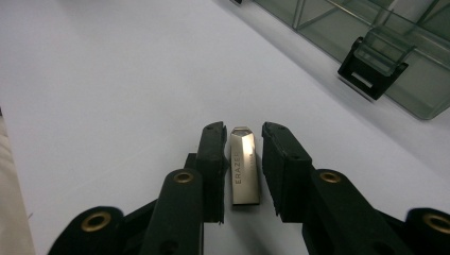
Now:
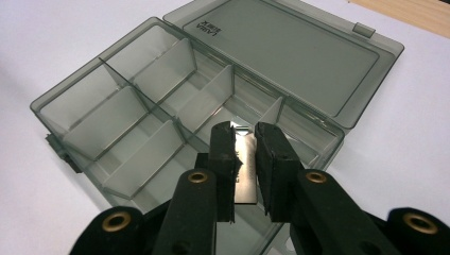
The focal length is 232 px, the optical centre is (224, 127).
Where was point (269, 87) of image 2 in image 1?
out of view
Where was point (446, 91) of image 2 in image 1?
out of view
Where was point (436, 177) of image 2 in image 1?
out of view
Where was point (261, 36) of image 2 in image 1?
out of view
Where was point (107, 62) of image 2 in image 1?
out of view
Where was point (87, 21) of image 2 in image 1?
out of view
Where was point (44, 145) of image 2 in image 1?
out of view
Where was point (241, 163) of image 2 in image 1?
moved
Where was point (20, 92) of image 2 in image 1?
out of view
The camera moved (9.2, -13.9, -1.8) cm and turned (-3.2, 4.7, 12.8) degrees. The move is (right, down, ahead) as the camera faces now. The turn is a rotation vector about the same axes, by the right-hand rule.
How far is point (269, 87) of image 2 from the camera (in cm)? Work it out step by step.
In image 1: out of view, so can't triangulate
Depth by eye ≈ 17.3 cm
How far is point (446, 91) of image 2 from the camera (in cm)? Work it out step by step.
In image 1: out of view, so can't triangulate
Depth by eye ≈ 20.5 cm
